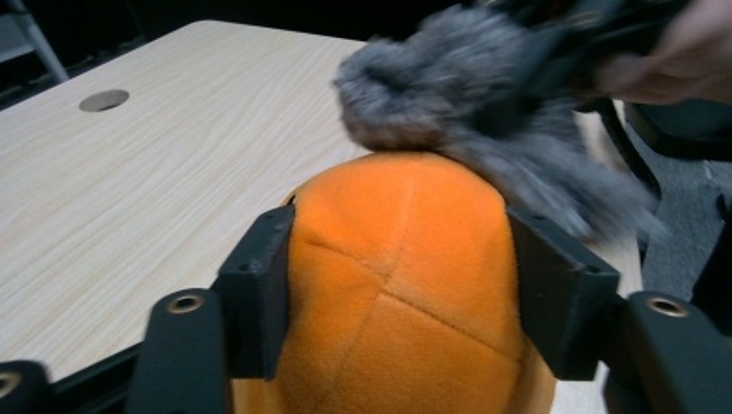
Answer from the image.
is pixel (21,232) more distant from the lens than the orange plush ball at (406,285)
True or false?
true
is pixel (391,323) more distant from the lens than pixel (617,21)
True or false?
false
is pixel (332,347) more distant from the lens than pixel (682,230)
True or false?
false
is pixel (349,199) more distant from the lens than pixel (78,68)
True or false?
false
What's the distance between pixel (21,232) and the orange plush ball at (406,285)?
32.3 cm
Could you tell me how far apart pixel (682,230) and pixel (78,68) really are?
256.1 cm
